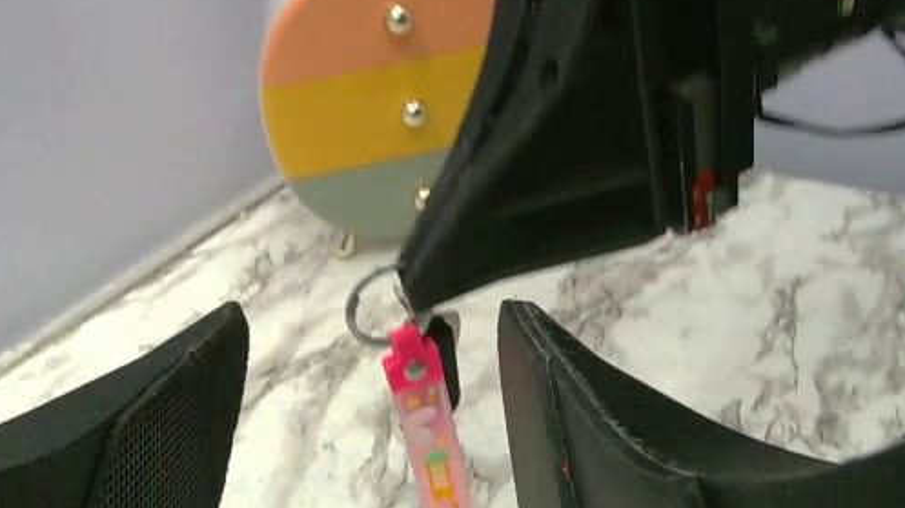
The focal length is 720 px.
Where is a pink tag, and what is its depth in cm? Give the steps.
Position in the image: (414, 374)
Endpoints: (406, 439), (453, 427)
Span in the image = √((453 − 406)² + (439 − 427)²) = 49 px
Actual span ≈ 1.6 cm
Depth = focal length × actual span / span in the image = 720 × 1.6 / 49 = 23.5 cm
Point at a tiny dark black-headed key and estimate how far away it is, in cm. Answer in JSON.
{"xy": [443, 334], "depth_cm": 23.1}
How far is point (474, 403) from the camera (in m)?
0.478
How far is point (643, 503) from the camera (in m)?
0.062
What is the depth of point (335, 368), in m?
0.525
